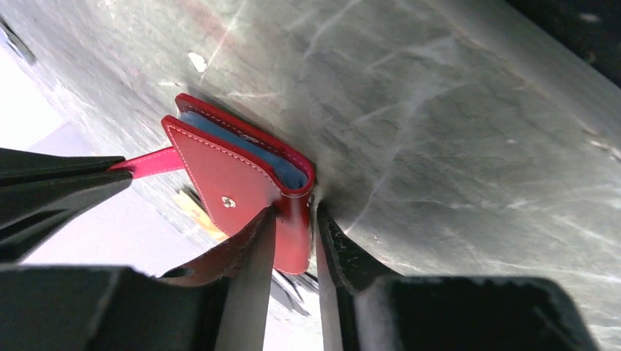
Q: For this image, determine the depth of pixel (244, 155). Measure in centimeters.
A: 12.6
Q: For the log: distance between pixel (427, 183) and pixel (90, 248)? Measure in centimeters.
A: 74.6
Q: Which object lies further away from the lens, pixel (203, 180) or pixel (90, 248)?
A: pixel (90, 248)
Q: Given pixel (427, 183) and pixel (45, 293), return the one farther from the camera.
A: pixel (427, 183)
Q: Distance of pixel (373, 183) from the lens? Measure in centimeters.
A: 10.8
